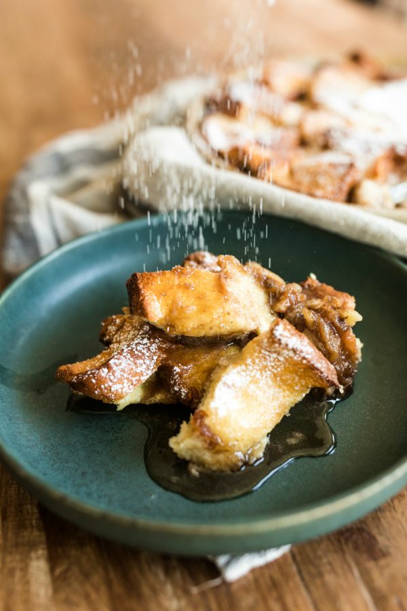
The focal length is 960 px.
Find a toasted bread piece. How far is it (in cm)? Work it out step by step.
Position in the image: (167, 367)
Opposite edges: (57, 370), (241, 348)
Apparent size = sqrt((241 - 57)^2 + (370 - 348)^2) = 185 px
True size ≈ 8.7 cm
Distance = focal length * true size / apparent size = 960 * 8.7 / 185 = 45.1 cm
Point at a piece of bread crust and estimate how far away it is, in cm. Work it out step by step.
Position in the image: (252, 398)
Opposite edges: (190, 460), (308, 341)
Apparent size = sqrt((308 - 190)^2 + (460 - 341)^2) = 168 px
True size ≈ 7.5 cm
Distance = focal length * true size / apparent size = 960 * 7.5 / 168 = 42.9 cm
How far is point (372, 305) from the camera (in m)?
0.525
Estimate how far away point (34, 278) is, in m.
0.541
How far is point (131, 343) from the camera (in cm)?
45.6
